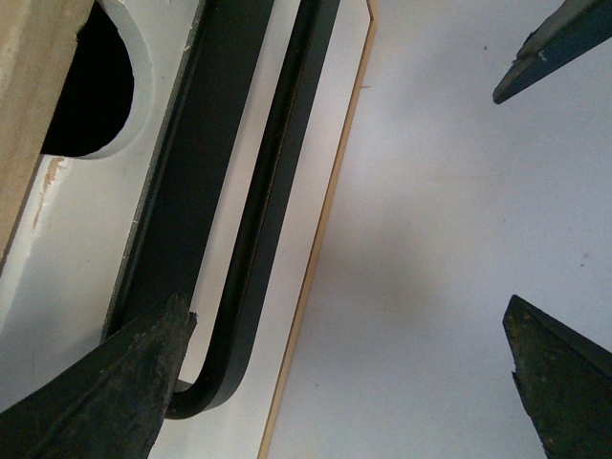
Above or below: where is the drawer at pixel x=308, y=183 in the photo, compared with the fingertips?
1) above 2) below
1)

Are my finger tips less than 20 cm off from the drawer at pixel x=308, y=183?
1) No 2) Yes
2)

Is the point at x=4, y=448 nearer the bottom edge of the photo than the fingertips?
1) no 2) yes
2)

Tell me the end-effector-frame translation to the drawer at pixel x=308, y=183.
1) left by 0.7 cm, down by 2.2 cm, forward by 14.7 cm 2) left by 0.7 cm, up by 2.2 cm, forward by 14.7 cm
1)

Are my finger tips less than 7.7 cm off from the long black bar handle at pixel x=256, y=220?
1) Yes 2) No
1)

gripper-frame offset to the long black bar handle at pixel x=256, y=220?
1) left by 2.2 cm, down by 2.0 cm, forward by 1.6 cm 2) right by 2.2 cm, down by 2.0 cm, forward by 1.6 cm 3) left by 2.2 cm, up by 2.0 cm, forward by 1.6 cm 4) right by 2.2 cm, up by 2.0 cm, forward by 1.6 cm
3)

